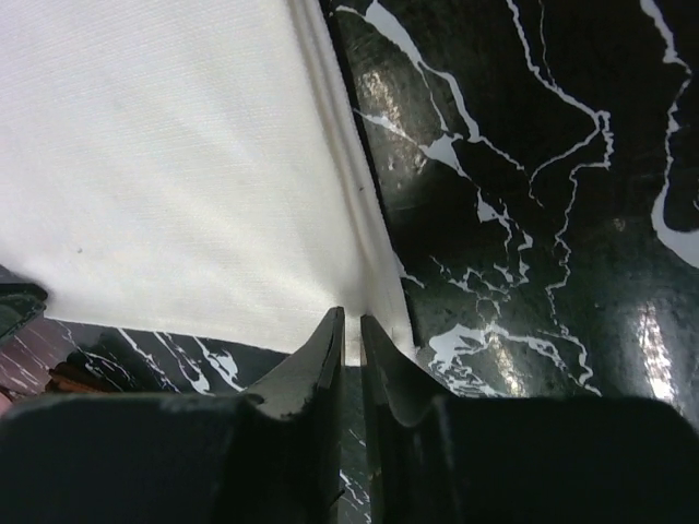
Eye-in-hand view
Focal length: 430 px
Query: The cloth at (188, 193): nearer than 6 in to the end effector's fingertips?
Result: Yes.
